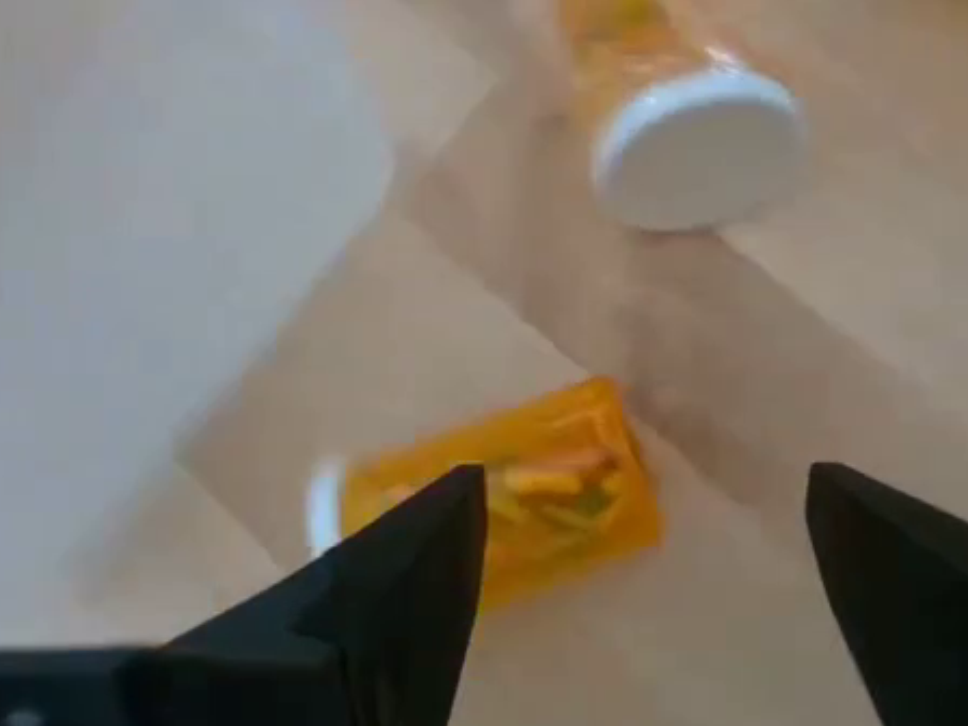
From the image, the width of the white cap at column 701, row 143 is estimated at 4.5 centimeters.
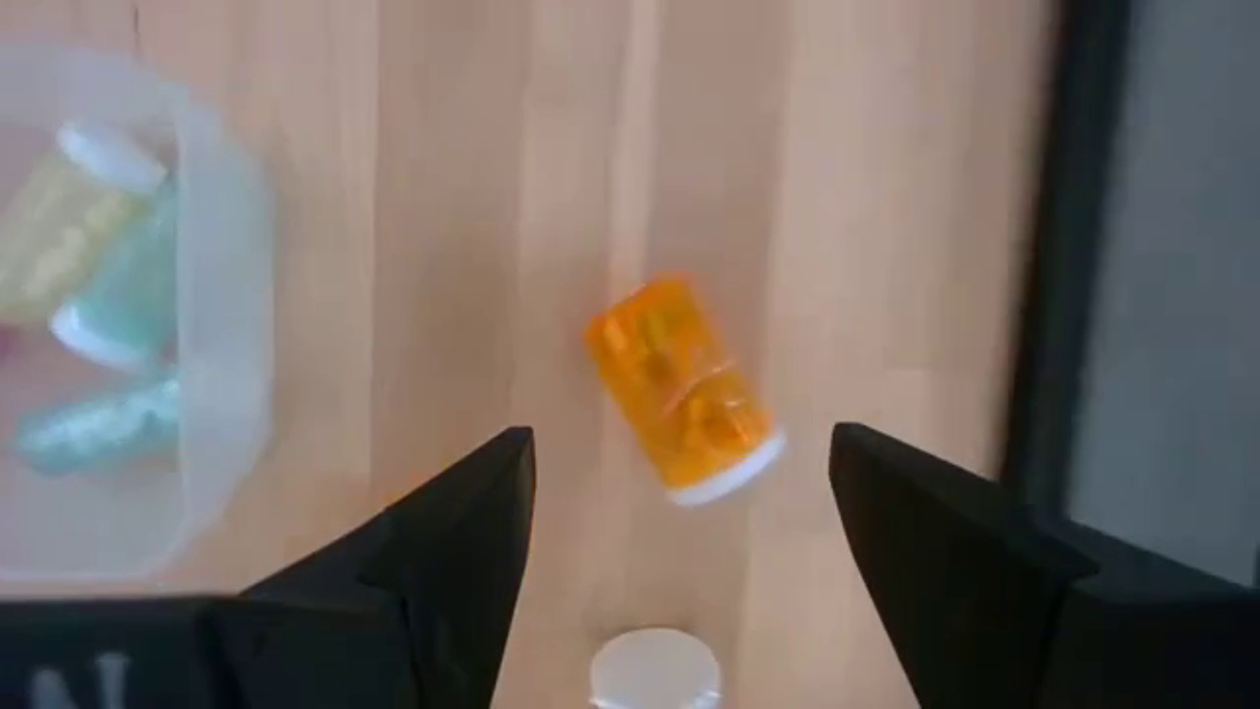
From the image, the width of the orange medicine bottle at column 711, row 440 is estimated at 4.1 centimeters.
